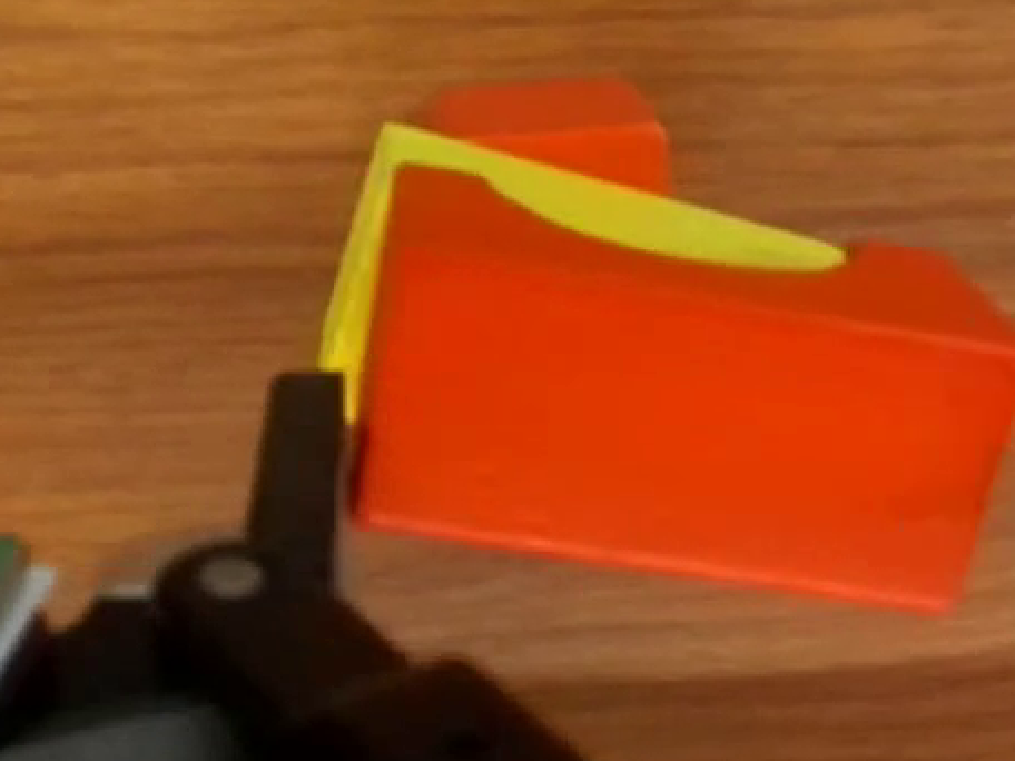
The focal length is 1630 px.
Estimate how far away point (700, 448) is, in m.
0.15
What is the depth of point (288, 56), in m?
0.23
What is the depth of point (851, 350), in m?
0.15
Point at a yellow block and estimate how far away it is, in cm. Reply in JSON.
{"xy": [406, 150], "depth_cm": 18.9}
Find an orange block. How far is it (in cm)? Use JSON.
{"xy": [653, 412], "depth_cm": 15.0}
